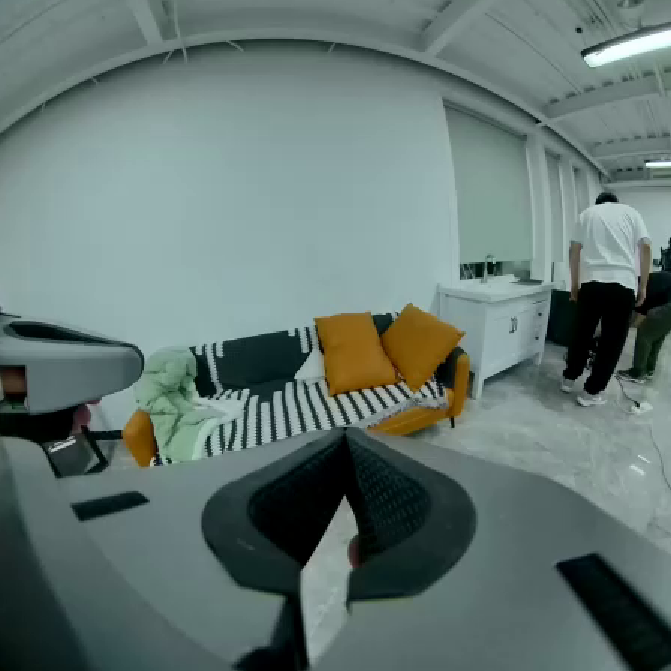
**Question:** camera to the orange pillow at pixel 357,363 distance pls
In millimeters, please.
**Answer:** approx. 1219 millimeters

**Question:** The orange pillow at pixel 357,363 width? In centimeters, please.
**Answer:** approx. 34.2 centimeters

